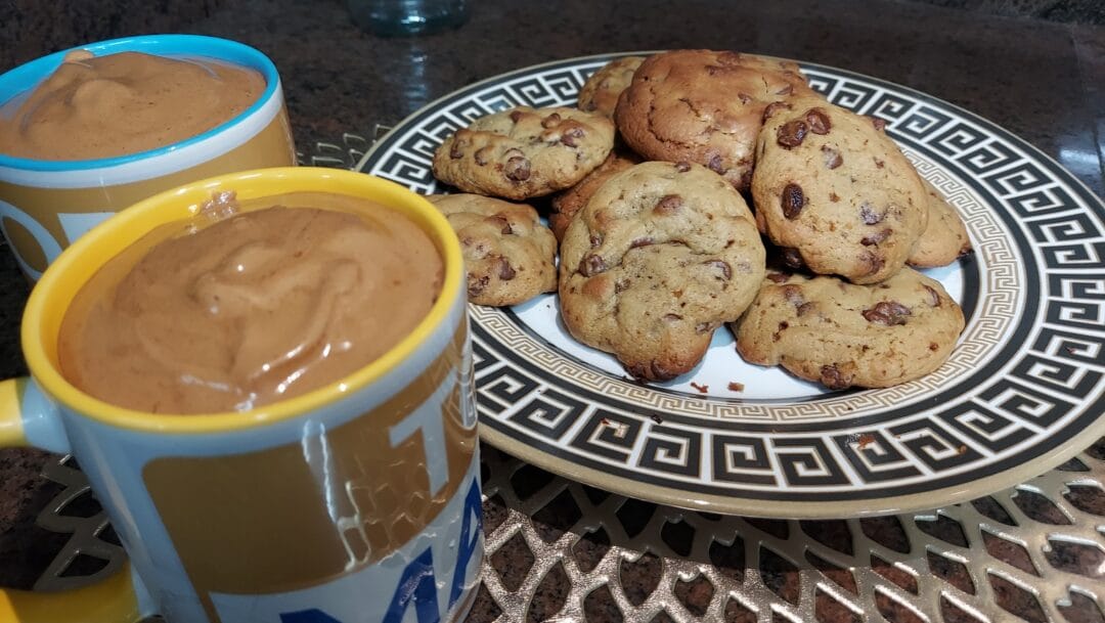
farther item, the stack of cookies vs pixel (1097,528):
The stack of cookies.
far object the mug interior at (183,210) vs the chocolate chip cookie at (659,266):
The chocolate chip cookie.
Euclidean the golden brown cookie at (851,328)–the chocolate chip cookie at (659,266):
63 millimeters.
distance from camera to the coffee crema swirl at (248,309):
193 millimeters.
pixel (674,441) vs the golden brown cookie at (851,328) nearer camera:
Pixel (674,441).
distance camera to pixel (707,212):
333 millimeters.
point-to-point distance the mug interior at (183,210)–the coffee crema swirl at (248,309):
39 millimeters.
